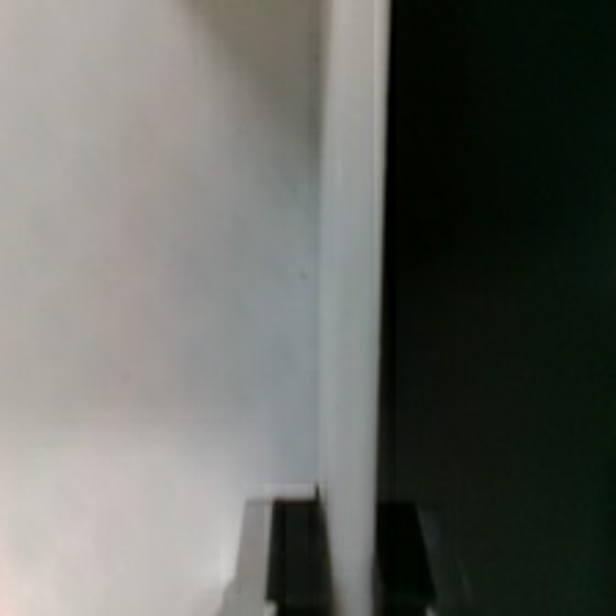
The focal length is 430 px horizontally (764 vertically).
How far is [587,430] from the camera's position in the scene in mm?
111

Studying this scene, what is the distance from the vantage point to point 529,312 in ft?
0.342

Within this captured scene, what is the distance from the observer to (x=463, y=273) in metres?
0.101

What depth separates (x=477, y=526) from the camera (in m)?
0.110

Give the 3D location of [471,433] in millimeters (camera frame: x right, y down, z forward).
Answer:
(39, 18, 107)

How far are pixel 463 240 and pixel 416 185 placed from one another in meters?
0.013

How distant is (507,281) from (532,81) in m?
0.026

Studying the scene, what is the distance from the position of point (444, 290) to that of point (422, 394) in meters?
0.015

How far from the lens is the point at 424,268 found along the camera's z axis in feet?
0.326

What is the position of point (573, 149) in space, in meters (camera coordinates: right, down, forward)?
(0.060, -0.020, 0.100)

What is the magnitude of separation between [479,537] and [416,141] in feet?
0.194

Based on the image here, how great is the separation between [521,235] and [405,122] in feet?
0.104

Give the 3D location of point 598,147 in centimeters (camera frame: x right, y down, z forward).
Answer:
(6.6, -2.0, 10.1)

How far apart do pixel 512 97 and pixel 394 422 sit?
5.0 centimetres

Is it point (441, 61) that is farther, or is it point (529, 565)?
point (529, 565)

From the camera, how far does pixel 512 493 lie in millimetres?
111

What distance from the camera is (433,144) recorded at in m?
0.096

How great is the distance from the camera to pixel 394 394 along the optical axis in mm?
105

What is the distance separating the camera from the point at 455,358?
0.339 ft
